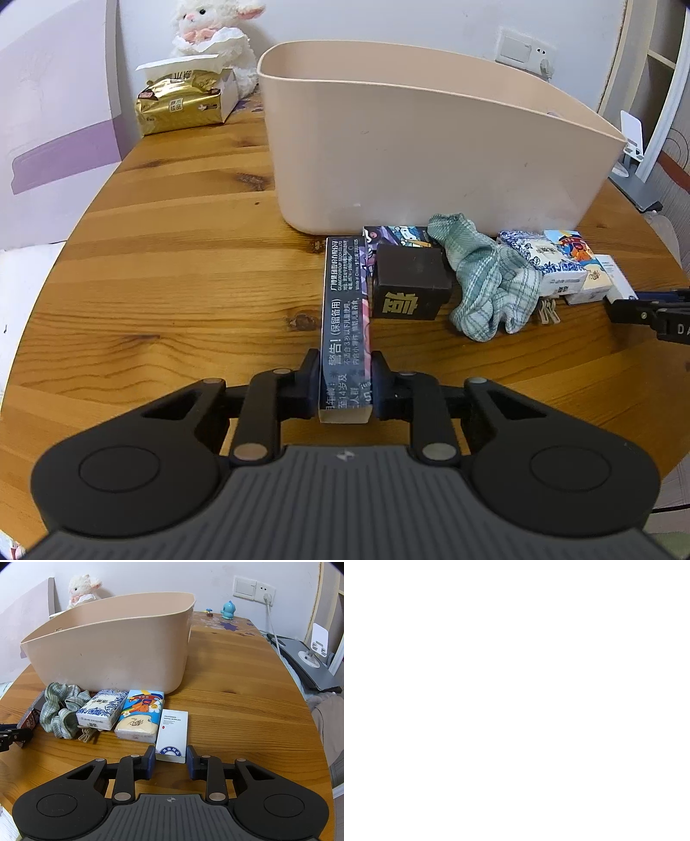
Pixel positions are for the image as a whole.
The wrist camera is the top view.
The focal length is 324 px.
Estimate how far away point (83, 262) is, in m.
0.211
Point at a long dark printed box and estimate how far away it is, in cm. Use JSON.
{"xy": [345, 319], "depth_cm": 15.2}
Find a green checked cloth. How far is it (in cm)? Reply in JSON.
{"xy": [488, 280], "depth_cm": 16.2}
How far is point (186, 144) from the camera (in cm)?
34.7
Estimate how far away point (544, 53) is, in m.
0.512
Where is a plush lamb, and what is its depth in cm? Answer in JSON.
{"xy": [216, 39], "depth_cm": 36.0}
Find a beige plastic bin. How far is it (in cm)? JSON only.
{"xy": [422, 142], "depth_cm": 16.4}
